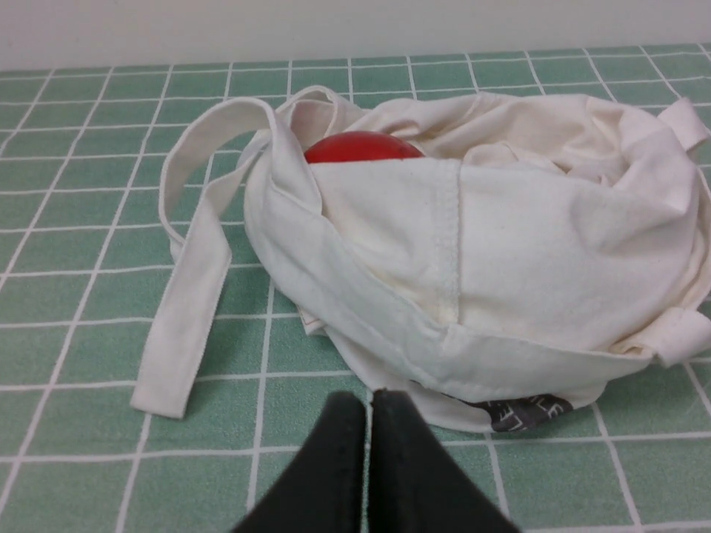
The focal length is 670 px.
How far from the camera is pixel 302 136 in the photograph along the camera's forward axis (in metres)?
0.34

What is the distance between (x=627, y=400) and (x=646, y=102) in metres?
0.28

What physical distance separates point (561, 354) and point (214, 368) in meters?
0.15

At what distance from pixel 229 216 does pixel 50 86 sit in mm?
235

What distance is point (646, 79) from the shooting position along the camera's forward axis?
510mm

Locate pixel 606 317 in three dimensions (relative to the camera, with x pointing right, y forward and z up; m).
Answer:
(0.098, 0.262, -0.020)

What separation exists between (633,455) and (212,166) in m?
0.29

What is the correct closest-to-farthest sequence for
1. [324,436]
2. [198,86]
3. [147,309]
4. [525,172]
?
[324,436], [525,172], [147,309], [198,86]

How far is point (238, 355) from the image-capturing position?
315 mm

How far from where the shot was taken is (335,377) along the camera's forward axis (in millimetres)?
305

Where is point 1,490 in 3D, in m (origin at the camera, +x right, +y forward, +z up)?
(-0.140, 0.264, -0.089)

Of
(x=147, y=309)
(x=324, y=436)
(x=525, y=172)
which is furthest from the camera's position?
(x=147, y=309)

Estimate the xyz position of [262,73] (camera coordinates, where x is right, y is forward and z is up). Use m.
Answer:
(-0.074, 0.538, 0.154)

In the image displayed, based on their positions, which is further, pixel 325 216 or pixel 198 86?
pixel 198 86

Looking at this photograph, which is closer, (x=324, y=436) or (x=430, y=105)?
(x=324, y=436)

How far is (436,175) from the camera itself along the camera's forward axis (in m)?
0.27

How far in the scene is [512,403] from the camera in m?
0.28

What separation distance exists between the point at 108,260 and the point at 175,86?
0.20 meters

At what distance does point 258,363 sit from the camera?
311 mm

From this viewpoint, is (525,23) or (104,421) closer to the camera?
(104,421)

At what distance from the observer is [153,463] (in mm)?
273

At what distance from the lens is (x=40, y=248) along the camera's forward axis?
0.38 meters

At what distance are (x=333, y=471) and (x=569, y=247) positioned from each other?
0.19m
